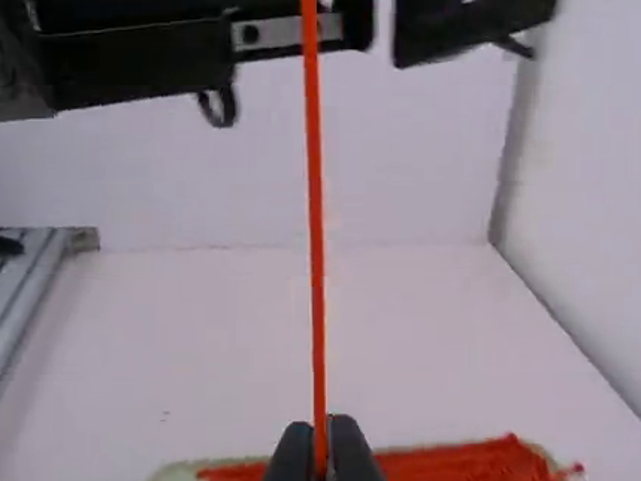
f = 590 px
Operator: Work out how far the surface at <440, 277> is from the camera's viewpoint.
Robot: The camera is 84.9 cm from the surface at <440, 277>.
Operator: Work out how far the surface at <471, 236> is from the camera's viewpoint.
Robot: The camera is 94.6 cm from the surface at <471, 236>.
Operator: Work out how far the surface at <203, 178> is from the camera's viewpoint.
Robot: The camera is 83.3 cm from the surface at <203, 178>.
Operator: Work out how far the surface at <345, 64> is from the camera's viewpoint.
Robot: The camera is 79.0 cm from the surface at <345, 64>.
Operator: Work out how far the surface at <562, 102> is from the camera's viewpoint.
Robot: The camera is 78.2 cm from the surface at <562, 102>.
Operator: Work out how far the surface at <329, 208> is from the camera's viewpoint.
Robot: The camera is 88.2 cm from the surface at <329, 208>.
